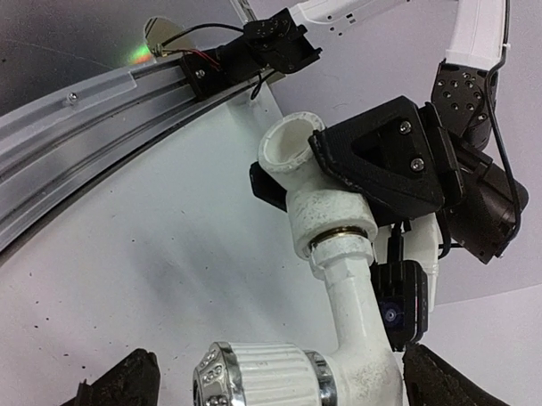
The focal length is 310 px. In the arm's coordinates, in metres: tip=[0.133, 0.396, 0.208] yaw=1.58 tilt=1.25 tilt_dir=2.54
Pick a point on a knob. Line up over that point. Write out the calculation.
Knob: at (259, 387)
Going straight down, the gripper lands at: (285, 367)
Gap right in the image ~ -0.025 m
Gap up in the image ~ -0.004 m
Image right, in the arm's axes = (cos(yaw), sin(yaw)) = (cos(1.58), sin(1.58)) = (-0.009, 1.000)
Image up, in the arm's axes = (-sin(yaw), cos(yaw)) = (-1.000, -0.009)
Move = gap right * image right + gap up * image up = -0.025 * (-0.009, 1.000) + (-0.004) * (-1.000, -0.009) = (0.004, -0.025) m
New position = tip + move = (0.133, 0.396) + (0.004, -0.025) = (0.137, 0.371) m
Distance to move = sqrt(0.004**2 + (-0.025)**2) = 0.025 m
Already lined up (within 0.02 m)? 0.025 >= 0.02, so no
